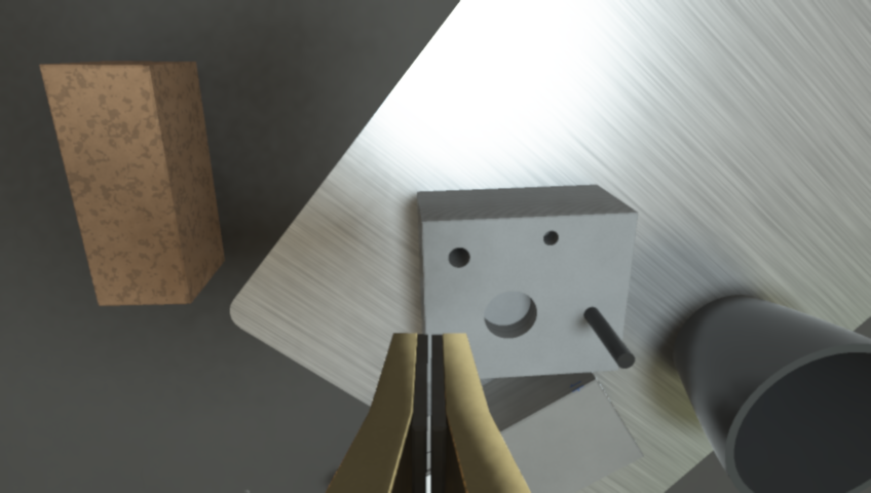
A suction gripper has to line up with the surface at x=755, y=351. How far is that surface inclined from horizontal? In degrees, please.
About 81 deg
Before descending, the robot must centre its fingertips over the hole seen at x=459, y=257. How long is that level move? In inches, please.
About 0.9 in
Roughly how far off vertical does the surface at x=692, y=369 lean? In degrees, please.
About 12 deg
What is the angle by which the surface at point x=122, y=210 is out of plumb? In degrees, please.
About 90 deg
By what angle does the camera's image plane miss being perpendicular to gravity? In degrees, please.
About 21 deg
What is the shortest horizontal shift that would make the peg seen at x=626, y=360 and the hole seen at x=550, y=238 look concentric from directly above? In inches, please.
About 1.7 in
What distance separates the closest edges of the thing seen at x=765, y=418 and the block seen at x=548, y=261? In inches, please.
About 1.8 in
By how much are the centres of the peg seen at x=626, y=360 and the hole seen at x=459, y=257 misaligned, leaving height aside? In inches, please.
About 2.7 in
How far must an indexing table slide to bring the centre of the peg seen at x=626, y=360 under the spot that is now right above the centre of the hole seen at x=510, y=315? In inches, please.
About 1.5 in
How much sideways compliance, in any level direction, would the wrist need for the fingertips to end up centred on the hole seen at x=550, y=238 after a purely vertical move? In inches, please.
About 2.3 in
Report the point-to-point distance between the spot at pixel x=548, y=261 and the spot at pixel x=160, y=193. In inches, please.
About 6.3 in
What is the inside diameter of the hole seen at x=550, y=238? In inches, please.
About 0.3 in
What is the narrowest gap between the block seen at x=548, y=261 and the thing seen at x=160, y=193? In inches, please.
About 3.9 in
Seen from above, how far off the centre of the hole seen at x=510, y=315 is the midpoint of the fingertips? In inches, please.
About 2.4 in
